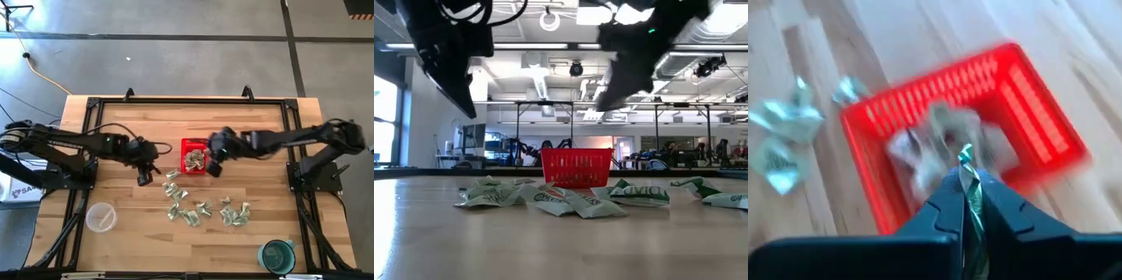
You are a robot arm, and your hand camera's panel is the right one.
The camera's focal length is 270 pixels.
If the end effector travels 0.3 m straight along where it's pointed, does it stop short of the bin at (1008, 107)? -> No.
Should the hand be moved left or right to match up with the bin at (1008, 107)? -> right
